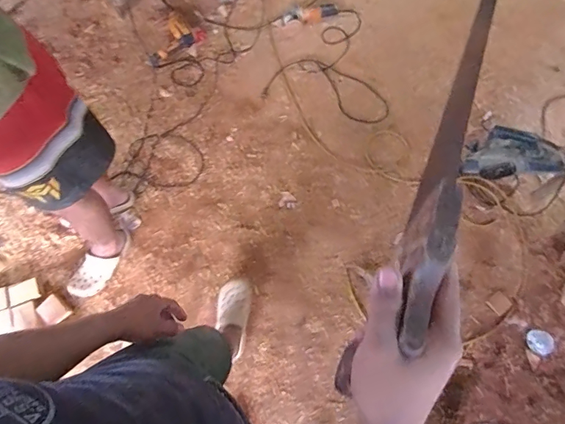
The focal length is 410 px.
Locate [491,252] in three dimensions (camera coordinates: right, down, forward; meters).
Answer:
(0.771, 0.150, 1.572)

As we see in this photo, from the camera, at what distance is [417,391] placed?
32.3 centimetres

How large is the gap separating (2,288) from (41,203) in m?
0.727

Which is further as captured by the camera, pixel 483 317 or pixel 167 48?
pixel 167 48

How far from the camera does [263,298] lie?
150.4 cm

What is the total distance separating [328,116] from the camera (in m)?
1.777

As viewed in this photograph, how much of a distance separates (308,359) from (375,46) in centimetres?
141.3

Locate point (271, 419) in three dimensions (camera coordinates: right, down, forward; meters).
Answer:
(-0.039, 0.678, 1.350)

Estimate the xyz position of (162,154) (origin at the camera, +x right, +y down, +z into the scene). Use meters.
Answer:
(-0.503, -0.239, 1.698)

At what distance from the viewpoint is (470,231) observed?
63.55 inches

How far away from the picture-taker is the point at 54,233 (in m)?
1.572

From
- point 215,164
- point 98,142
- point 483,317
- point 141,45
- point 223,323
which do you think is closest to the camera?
point 98,142

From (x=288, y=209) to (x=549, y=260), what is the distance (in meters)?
0.958

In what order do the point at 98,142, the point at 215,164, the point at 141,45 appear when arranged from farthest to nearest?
the point at 141,45, the point at 215,164, the point at 98,142

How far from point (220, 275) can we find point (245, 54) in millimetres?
1019

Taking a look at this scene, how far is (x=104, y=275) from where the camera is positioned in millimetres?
1474

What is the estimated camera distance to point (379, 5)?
2028mm

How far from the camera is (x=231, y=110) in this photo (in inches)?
69.56

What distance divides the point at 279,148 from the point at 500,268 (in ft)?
3.120

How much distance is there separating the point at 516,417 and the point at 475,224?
662mm

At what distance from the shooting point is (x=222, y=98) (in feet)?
5.876

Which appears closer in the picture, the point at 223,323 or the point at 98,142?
the point at 98,142
